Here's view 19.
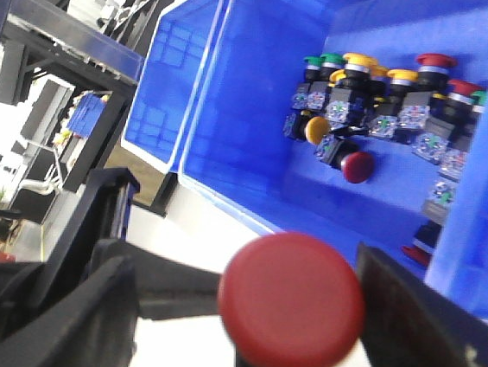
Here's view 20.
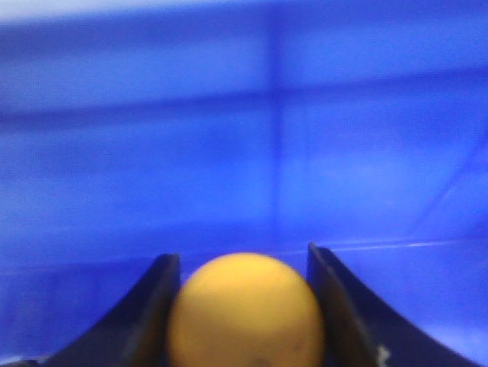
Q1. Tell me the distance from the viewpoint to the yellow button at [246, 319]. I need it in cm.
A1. About 9.5 centimeters.

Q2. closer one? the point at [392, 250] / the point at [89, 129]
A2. The point at [89, 129].

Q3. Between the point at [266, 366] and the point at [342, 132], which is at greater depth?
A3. The point at [342, 132].

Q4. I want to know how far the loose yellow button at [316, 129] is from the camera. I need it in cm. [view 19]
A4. About 55.5 centimeters.

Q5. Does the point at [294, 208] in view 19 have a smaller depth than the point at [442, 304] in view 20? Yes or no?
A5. No.

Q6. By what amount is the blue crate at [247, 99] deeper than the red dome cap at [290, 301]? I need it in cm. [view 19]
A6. About 48.2 centimeters.

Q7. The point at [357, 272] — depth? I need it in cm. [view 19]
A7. About 11.4 centimeters.

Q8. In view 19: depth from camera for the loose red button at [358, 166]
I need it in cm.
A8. About 48.2 centimeters.

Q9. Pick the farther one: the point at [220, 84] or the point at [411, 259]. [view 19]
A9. The point at [220, 84].

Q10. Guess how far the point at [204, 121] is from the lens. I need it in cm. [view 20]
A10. About 12.4 centimeters.

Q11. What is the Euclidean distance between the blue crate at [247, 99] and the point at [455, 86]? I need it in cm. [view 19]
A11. About 27.9 centimeters.

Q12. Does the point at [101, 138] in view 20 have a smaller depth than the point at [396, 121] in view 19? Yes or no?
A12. Yes.

